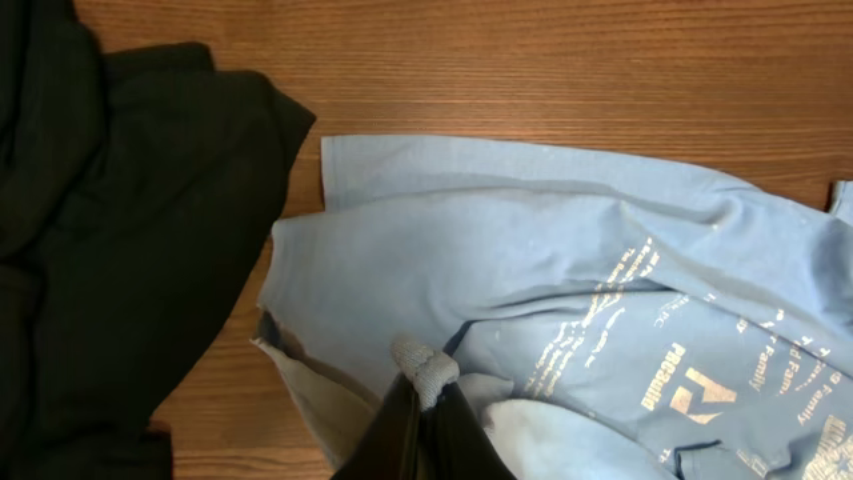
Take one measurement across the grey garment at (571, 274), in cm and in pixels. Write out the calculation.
Actual span: about 19.5 cm
Edges: (550, 402), (592, 152)
Apparent span = sqrt((592 - 550)^2 + (402 - 152)^2) = 254 px
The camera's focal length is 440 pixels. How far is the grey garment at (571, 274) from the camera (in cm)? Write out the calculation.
Depth = focal length * actual span / apparent span = 440 * 19.5 / 254 = 33.8 cm
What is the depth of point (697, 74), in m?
0.342
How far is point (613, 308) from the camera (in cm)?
32.9
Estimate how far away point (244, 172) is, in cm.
29.9
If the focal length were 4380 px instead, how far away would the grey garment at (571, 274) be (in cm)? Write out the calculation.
Depth = focal length * actual span / apparent span = 4380 * 19.5 / 254 = 336.3 cm
